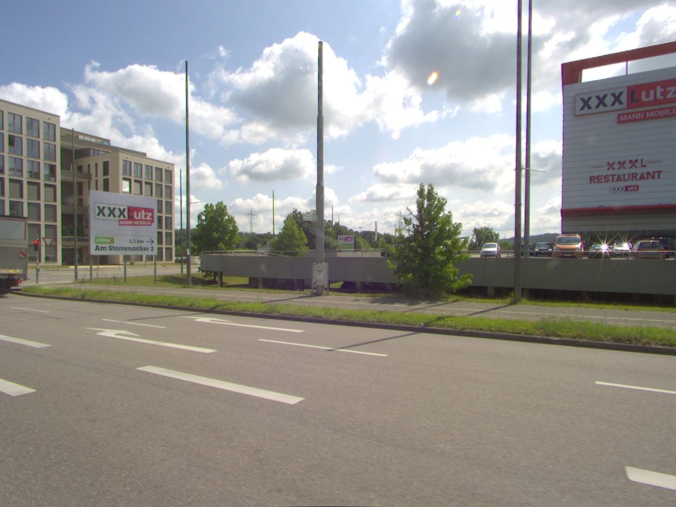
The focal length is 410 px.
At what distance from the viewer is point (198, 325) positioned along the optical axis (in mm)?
10434

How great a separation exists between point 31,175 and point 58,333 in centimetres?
7971

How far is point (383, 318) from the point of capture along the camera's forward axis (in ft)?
34.4

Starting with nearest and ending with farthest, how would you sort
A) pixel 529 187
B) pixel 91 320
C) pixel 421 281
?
pixel 91 320, pixel 421 281, pixel 529 187

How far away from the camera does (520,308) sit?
1237cm

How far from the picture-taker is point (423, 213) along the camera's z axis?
53.6ft

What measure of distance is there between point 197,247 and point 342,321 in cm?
3745

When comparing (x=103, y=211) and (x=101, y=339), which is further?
(x=103, y=211)

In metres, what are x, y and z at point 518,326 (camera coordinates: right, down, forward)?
(3.91, 1.52, 9.09)

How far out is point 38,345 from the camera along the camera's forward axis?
25.2 feet

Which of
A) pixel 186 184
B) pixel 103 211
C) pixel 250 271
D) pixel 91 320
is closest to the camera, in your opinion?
pixel 91 320

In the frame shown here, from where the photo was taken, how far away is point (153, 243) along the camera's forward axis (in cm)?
3148

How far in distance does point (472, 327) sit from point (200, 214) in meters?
38.1

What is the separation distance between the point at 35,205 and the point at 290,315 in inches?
3139

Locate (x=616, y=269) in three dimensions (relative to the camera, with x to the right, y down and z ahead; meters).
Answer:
(11.00, 0.62, 16.71)

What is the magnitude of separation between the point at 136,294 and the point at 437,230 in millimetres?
12578

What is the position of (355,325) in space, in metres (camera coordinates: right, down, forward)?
(0.43, 1.75, 10.41)

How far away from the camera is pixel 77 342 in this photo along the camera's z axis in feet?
26.0

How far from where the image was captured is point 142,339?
8.37 m

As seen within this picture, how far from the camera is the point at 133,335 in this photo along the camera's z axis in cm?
886

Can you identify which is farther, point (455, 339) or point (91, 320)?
point (91, 320)

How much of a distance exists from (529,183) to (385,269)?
7.63 meters

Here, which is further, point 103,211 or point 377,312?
point 103,211
